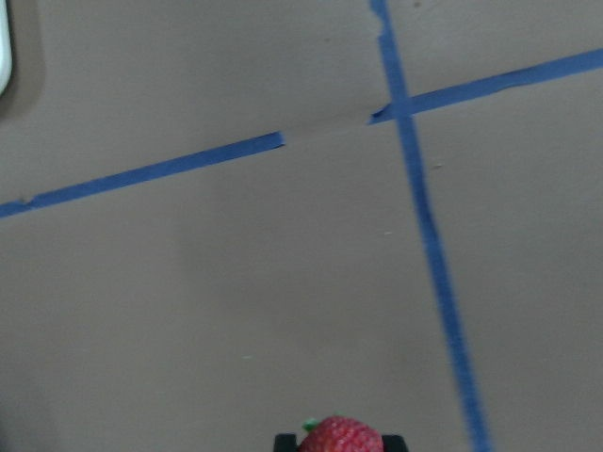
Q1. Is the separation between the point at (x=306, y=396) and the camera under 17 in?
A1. yes

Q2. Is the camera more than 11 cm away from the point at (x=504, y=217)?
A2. yes

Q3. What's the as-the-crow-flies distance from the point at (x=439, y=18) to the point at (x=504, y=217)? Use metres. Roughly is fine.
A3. Estimated: 0.12 m.

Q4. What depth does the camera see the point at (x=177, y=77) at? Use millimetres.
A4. Approximately 282 mm.

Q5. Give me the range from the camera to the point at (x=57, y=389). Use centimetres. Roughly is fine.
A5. 29 cm.

